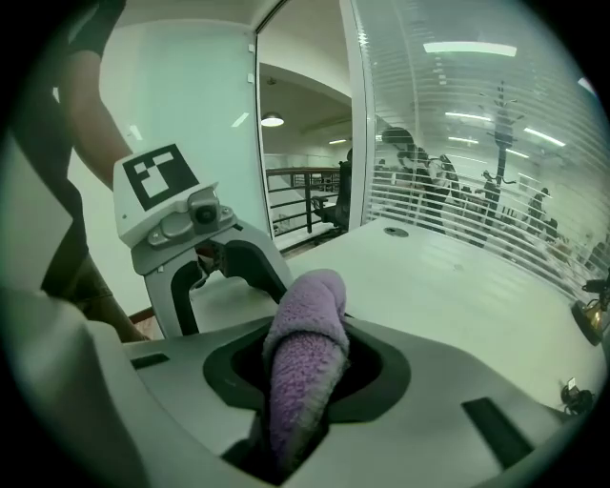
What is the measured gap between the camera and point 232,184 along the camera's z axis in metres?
1.01

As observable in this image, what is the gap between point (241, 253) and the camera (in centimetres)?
14.3

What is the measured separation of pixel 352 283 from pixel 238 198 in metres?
1.16

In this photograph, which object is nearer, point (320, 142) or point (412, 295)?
point (412, 295)

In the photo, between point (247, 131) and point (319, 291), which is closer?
point (319, 291)

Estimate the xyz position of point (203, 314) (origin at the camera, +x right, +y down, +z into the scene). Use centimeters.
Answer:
(-13.4, 8.9, 15.2)

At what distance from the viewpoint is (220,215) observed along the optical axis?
124mm

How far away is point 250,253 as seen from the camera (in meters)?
0.14

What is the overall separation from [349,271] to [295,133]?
3.75 meters

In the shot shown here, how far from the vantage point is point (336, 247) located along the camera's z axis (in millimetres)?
296

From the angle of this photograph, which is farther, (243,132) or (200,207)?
(243,132)

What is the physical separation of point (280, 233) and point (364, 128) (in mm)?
1852

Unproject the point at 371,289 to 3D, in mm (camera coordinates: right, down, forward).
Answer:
(89, 61, 185)

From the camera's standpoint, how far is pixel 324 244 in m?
0.31

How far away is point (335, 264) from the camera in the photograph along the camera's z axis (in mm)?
242

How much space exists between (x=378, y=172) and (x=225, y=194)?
1064 mm

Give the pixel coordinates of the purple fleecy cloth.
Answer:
(307, 329)

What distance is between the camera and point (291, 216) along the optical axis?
2072 mm
